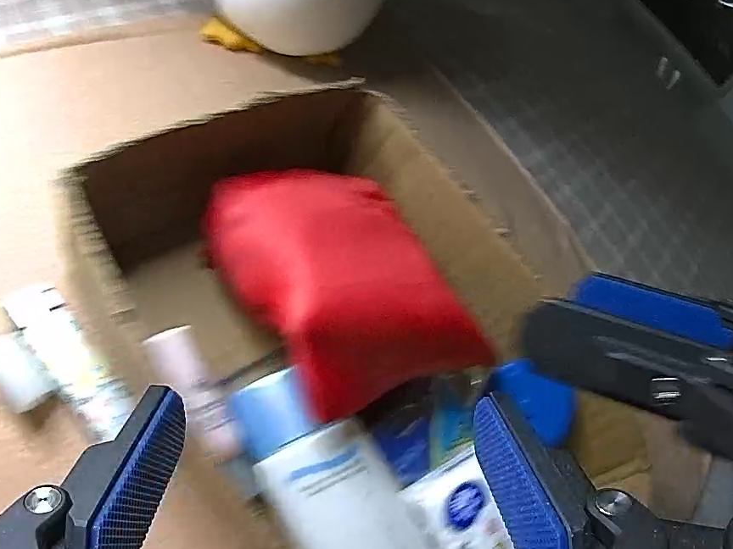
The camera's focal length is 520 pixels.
Prompt: If the cardboard box @ (140, 276) were knocked straight sideways toward the farther of the photo's left and right edges, which edge would it head for, left or right?
a: right
b: left
Response: a

Prompt: If you cut the photo in half but wanted to keep the part of the cardboard box @ (140, 276), which half would you keep, left or right?
a: left
b: right
Response: a

